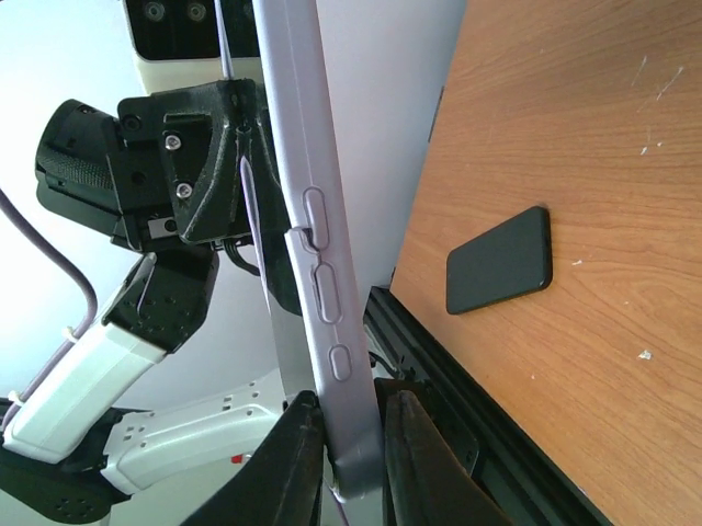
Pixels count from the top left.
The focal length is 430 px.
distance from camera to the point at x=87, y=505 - 40.0 centimetres
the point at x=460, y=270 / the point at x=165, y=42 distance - 33.9 centimetres
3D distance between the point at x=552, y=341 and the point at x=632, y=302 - 7.0 centimetres
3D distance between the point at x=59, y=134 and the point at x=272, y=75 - 22.8 centimetres
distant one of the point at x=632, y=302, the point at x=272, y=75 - the point at x=632, y=302
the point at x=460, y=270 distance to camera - 44.5 centimetres
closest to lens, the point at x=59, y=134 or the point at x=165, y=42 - the point at x=165, y=42
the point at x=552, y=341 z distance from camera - 31.4 centimetres
